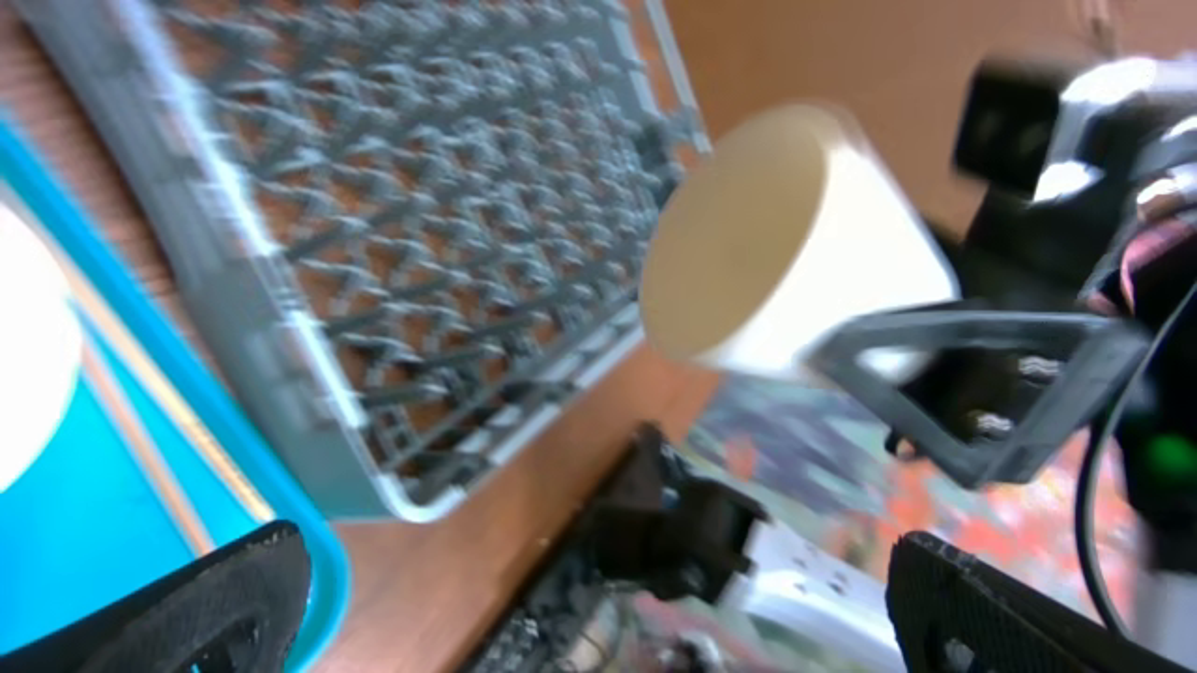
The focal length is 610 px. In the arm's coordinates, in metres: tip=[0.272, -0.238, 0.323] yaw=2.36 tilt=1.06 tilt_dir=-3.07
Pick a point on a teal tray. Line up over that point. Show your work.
Teal tray: at (94, 543)
Spot straight below the gripper: (96, 509)
Gap right in the image ≈ 0.002 m
Gap up in the image ≈ -0.016 m
Image right, in the arm's axes = (cos(yaw), sin(yaw)) = (cos(2.36), sin(2.36)) = (-0.710, 0.704)
Image up, in the arm's axes = (-sin(yaw), cos(yaw)) = (-0.704, -0.710)
Move = gap right × image right + gap up × image up = 0.002 × (-0.710, 0.704) + (-0.016) × (-0.704, -0.710) = (0.010, 0.013) m
Goal = tip + move = (0.272, -0.238) + (0.010, 0.013) = (0.282, -0.225) m
Distance to move = √(0.010² + 0.013²) = 0.016 m
Lined up before moving (within 0.02 m)? 0.016 < 0.02, so yes
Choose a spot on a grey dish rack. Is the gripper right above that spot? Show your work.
Grey dish rack: at (397, 159)
Spot straight below the gripper: (96, 509)
Gap right in the image ≈ 0.132 m
Gap up in the image ≈ 0.254 m
Image right, in the arm's axes = (cos(yaw), sin(yaw)) = (cos(2.36), sin(2.36)) = (-0.710, 0.704)
Image up, in the arm's axes = (-sin(yaw), cos(yaw)) = (-0.704, -0.710)
Move = gap right × image right + gap up × image up = 0.132 × (-0.710, 0.704) + 0.254 × (-0.704, -0.710) = (-0.273, -0.087) m
Goal = tip + move = (0.272, -0.238) + (-0.273, -0.087) = (-0.001, -0.325) m
Distance to move = √((-0.273)² + (-0.087)²) = 0.287 m
Lined up (within 0.02 m)? 0.287 ≥ 0.02, so no
